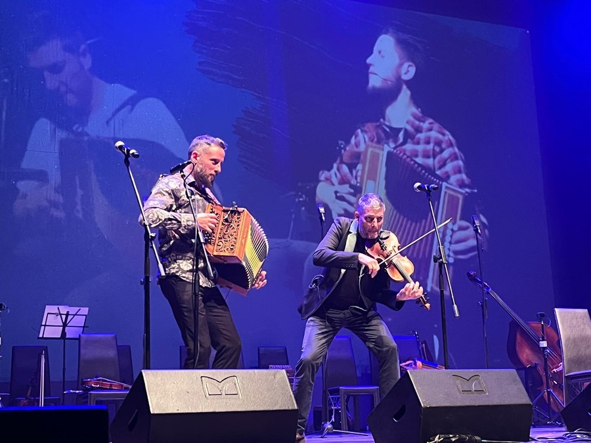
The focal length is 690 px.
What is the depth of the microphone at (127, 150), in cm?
419.9
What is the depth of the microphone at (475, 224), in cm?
761.5
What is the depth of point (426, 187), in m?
5.172
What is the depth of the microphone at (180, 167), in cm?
427.7
